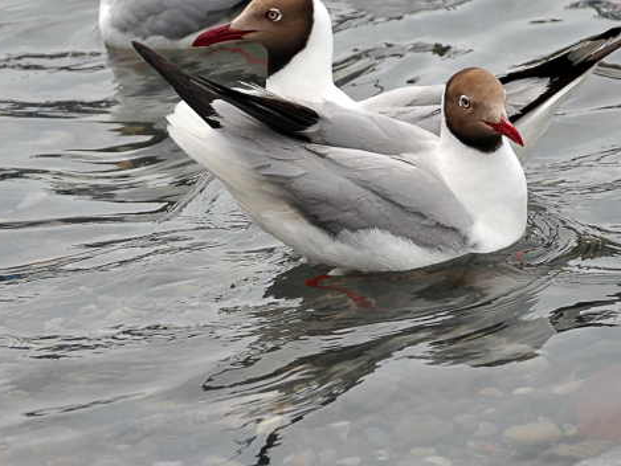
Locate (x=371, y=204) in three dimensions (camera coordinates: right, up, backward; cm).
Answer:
(26, 12, -557)

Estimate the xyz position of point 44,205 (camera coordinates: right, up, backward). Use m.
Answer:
(-1.34, 0.14, -6.65)

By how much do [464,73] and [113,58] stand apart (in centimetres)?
370

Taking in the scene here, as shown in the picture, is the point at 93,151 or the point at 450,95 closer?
the point at 450,95

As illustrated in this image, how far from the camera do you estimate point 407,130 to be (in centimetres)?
604

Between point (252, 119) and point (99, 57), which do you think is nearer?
point (252, 119)

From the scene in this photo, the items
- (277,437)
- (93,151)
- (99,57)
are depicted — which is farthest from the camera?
(99,57)

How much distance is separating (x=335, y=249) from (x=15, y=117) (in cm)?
288

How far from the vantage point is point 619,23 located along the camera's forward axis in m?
8.31

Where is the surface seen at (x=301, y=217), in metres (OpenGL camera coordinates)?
(-0.04, 0.07, -5.61)

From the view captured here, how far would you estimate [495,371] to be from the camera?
4.93m

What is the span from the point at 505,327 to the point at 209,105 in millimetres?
1578

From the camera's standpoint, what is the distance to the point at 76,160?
23.7 feet

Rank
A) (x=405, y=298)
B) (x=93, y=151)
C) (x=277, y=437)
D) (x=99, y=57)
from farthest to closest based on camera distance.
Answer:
(x=99, y=57), (x=93, y=151), (x=405, y=298), (x=277, y=437)

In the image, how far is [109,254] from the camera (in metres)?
6.03

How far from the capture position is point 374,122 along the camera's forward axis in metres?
5.94

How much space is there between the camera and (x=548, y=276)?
561 centimetres

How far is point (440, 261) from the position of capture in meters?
5.78

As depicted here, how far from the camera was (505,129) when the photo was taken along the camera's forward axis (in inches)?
213

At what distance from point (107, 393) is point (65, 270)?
1133 millimetres

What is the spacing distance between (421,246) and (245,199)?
2.60ft

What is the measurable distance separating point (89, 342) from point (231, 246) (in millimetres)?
1113

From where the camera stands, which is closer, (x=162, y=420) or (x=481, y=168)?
(x=162, y=420)
